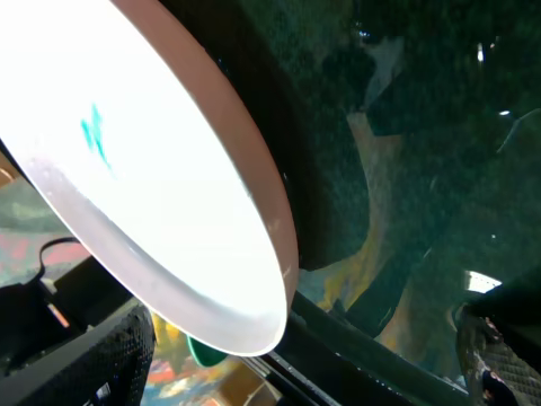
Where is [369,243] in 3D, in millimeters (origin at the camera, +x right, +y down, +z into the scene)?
(28, 11, 103)

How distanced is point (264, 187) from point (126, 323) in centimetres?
4.5

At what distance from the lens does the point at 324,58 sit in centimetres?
7.4

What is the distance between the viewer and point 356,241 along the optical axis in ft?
0.35

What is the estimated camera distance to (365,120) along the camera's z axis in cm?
7.6

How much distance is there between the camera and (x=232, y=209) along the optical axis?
143 mm

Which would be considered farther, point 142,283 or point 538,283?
point 142,283

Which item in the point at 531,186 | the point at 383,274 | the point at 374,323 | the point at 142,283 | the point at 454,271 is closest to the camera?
the point at 531,186

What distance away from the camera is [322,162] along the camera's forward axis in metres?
0.10

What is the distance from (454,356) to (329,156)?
75mm

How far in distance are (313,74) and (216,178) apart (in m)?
0.07

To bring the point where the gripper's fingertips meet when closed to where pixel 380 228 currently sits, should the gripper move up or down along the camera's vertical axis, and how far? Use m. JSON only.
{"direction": "up", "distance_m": 0.028}

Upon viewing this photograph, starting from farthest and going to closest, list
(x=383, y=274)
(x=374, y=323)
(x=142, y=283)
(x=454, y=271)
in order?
1. (x=142, y=283)
2. (x=374, y=323)
3. (x=383, y=274)
4. (x=454, y=271)

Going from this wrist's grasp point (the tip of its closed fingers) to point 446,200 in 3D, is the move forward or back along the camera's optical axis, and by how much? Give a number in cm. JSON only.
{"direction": "back", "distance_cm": 2.0}

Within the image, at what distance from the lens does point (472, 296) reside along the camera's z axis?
8.6 cm

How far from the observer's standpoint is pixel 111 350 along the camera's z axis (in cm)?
7.6

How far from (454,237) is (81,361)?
7.8cm

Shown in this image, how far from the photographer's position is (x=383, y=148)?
7.8 cm

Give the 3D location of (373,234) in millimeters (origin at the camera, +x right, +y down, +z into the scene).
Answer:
(29, 9, 99)

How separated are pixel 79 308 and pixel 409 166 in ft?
1.25

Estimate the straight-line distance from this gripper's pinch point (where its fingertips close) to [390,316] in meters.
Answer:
0.04

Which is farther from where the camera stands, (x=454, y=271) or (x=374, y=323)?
(x=374, y=323)

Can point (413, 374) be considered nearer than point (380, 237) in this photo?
No

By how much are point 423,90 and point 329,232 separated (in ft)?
0.20

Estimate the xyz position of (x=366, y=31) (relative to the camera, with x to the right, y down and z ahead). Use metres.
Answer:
(0.017, -0.031, 0.064)

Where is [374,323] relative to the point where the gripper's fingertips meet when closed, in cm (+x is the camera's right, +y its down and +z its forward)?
(3.0, 1.0, 3.7)

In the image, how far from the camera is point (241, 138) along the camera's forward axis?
0.301 ft
